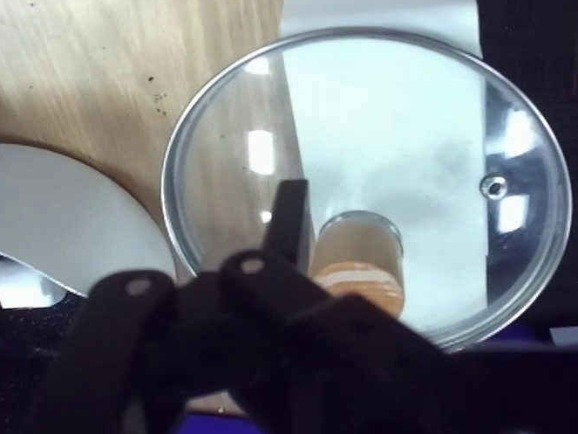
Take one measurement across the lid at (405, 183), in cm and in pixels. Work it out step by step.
Actual span ≈ 16.2 cm
Edge pixels: (182, 116), (568, 233)
Span in the image = √((568 − 182)² + (233 − 116)²) = 403 px
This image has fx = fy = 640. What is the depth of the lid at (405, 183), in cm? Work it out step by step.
Depth = focal length × actual span / span in the image = 640 × 16.2 / 403 = 25.7 cm
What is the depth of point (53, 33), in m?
0.316
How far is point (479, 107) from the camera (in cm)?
23.7
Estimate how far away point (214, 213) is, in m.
0.292
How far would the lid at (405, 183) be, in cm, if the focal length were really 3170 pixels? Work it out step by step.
Depth = focal length × actual span / span in the image = 3170 × 16.2 / 403 = 127.4 cm
